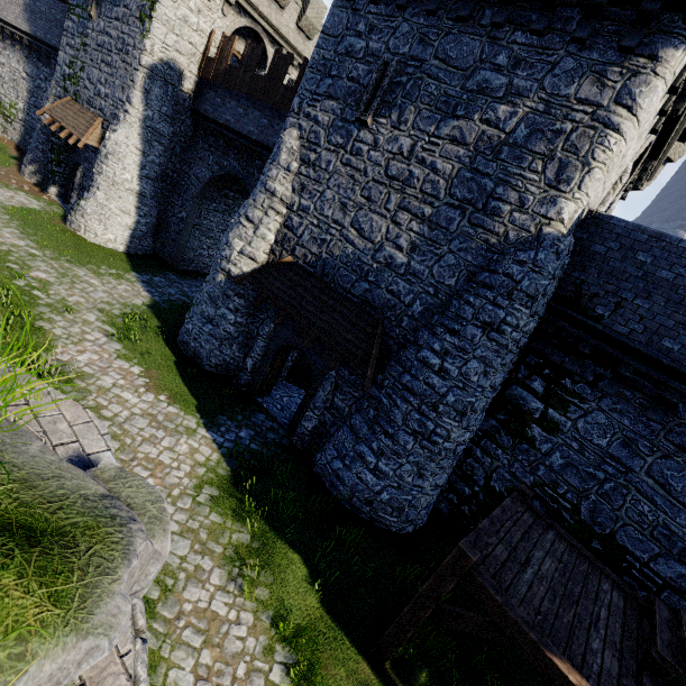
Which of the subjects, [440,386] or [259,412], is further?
[259,412]

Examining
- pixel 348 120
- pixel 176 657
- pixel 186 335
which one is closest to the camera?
pixel 176 657

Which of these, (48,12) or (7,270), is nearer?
(7,270)

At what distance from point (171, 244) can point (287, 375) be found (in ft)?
39.0

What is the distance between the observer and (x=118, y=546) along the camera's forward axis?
6.38 ft

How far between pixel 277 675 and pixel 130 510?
628cm

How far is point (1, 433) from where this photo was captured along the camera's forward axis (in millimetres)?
2153

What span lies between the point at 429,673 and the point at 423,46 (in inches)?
592

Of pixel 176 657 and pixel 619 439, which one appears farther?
pixel 619 439

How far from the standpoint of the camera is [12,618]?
4.35 feet

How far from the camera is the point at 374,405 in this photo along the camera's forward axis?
10562 millimetres

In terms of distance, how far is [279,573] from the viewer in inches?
309

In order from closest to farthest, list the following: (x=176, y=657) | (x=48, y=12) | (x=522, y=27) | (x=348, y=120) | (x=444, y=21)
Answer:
(x=176, y=657)
(x=522, y=27)
(x=444, y=21)
(x=348, y=120)
(x=48, y=12)

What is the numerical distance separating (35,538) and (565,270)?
11.2 metres

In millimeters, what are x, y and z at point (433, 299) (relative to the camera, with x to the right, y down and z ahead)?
(2533, -1227, 9999)

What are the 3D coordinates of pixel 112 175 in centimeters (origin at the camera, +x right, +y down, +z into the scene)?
(-1184, -862, 1828)

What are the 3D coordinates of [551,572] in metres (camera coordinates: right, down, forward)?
(4.05, 4.44, 7.07)

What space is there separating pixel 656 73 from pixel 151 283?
19.6 m

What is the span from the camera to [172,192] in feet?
69.5

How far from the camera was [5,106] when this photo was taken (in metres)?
26.4

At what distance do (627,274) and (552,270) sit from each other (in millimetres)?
1966

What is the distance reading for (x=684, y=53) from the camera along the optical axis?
7306mm

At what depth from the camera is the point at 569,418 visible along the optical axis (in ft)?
32.2
